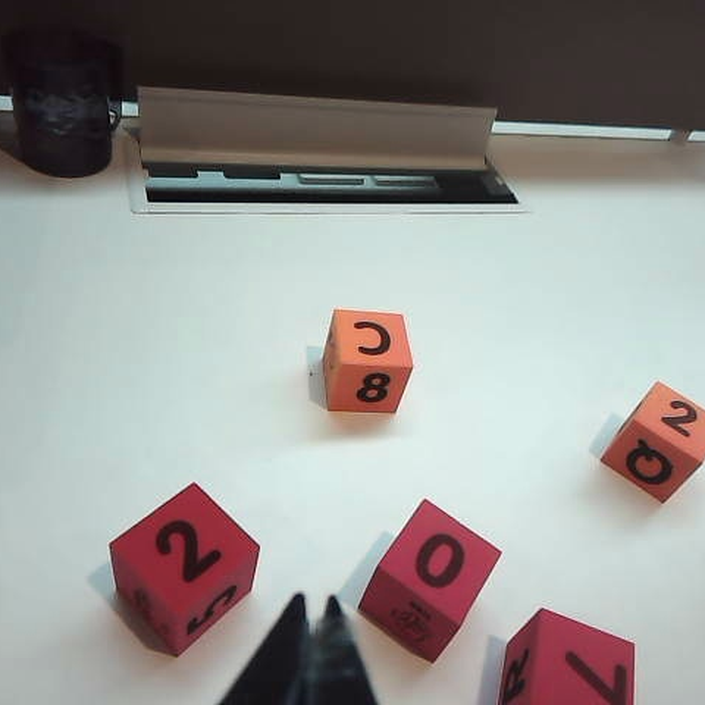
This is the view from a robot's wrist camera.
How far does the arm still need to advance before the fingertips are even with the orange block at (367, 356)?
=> 0.32 m
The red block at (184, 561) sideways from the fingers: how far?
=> Left: 0.08 m
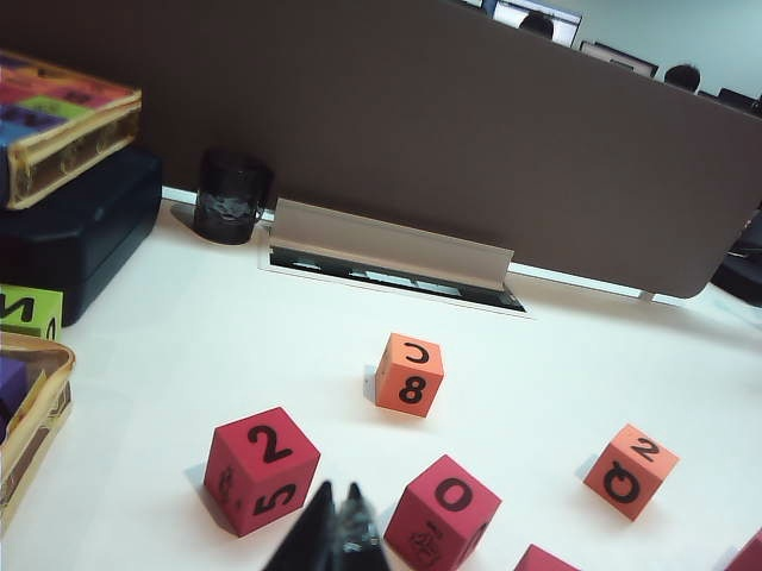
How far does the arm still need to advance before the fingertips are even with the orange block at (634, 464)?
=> 0.27 m
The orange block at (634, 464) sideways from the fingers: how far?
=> Right: 0.21 m
